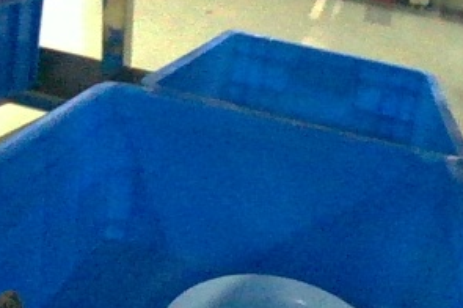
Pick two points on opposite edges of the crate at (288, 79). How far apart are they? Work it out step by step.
True size ≈ 33.7 cm
Edge pixels: (186, 56), (452, 117)
Size in the image = √((452 - 186)² + (117 - 56)²) = 273 px
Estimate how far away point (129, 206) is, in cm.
62.3
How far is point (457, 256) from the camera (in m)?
0.444
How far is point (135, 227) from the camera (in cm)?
63.1
